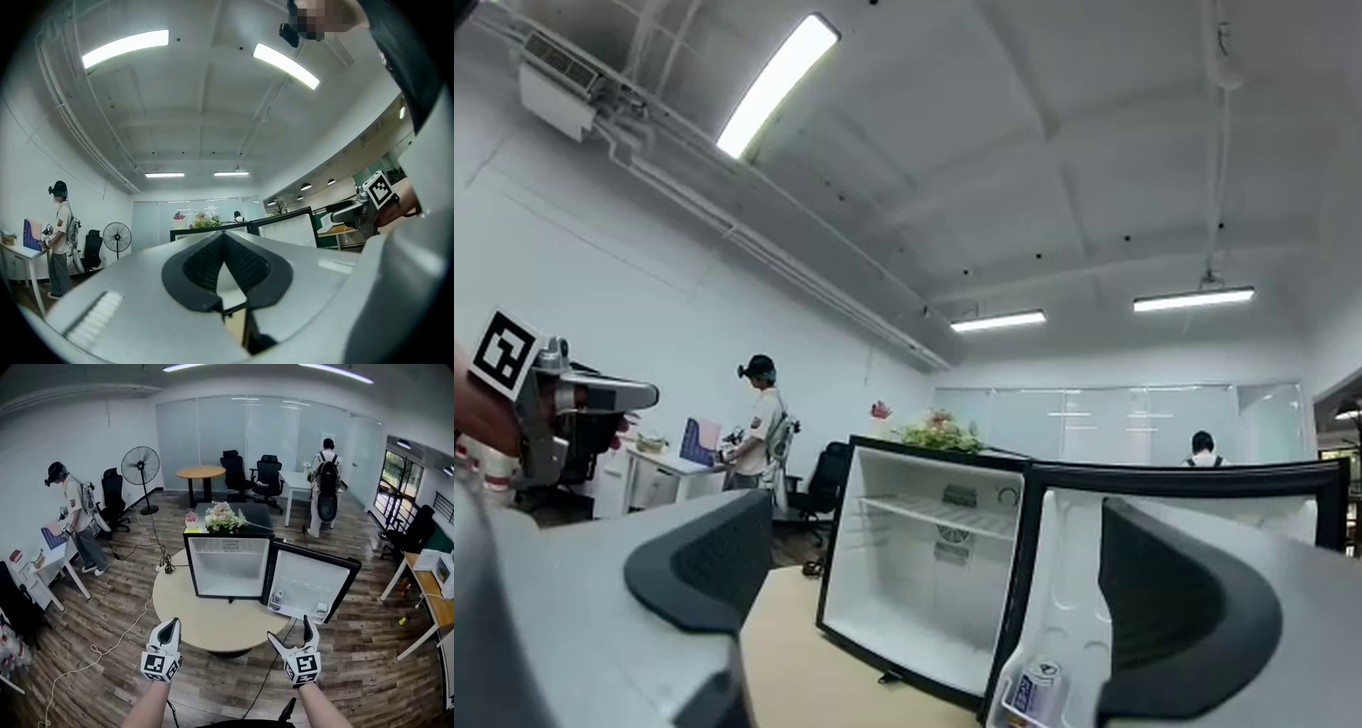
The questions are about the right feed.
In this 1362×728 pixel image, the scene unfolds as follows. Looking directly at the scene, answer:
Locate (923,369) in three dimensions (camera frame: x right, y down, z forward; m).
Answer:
(0.288, 0.109, 5.480)

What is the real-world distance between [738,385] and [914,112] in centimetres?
329.7

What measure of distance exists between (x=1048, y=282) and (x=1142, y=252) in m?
1.317

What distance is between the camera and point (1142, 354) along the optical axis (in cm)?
351.6

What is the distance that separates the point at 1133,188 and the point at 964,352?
3.698 m

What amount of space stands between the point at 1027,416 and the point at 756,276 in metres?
4.219

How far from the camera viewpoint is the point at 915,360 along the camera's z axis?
532.8 centimetres

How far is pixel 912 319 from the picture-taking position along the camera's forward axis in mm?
4765

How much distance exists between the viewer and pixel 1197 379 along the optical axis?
2.931m

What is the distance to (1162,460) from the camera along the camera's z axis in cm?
293.7

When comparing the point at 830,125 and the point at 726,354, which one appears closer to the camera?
the point at 830,125

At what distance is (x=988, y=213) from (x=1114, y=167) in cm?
145.1

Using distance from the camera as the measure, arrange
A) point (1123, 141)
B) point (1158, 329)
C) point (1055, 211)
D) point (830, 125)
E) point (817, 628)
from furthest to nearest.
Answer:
1. point (1158, 329)
2. point (1055, 211)
3. point (830, 125)
4. point (1123, 141)
5. point (817, 628)

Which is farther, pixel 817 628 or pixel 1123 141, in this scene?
pixel 1123 141

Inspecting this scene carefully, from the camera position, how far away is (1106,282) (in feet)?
11.283

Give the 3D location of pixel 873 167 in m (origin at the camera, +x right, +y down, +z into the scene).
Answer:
(-0.405, -2.133, 2.828)

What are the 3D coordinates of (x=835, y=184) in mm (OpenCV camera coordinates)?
(-890, -2112, 3112)

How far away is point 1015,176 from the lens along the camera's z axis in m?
2.566

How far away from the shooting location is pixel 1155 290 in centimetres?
325.2

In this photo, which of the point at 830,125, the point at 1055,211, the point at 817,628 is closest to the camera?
the point at 817,628

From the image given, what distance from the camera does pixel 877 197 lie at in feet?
10.646

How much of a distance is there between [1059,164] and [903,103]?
1579mm

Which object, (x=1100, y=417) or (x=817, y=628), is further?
(x=1100, y=417)
